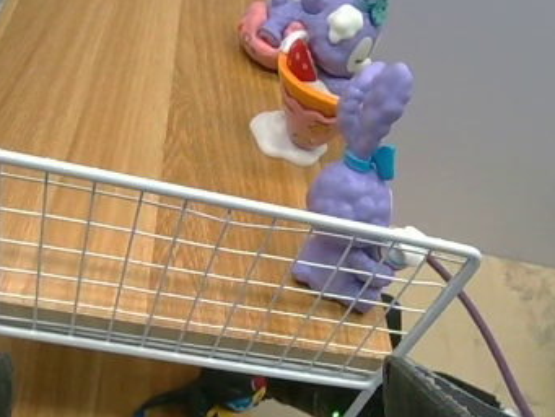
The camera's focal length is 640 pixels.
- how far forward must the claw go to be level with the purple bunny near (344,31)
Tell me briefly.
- 16.0 centimetres more.
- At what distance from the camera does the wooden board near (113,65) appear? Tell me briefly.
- Depth: 32.3 centimetres.
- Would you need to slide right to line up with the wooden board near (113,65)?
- nope
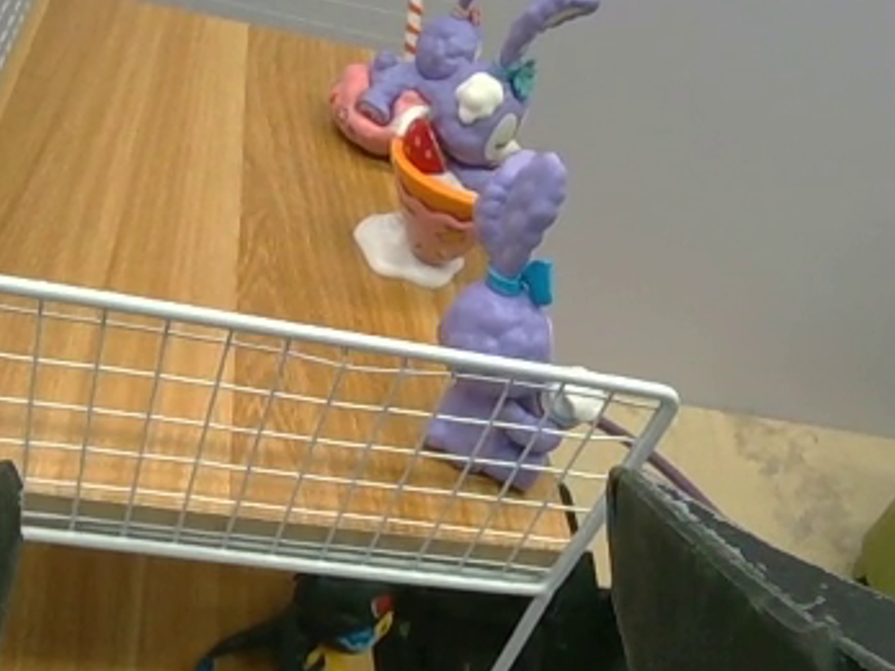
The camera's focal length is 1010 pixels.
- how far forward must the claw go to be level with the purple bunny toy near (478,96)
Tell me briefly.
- 16.9 centimetres more.
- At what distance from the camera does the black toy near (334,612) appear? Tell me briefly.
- Depth: 38.1 centimetres.
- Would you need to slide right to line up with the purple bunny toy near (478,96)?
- yep
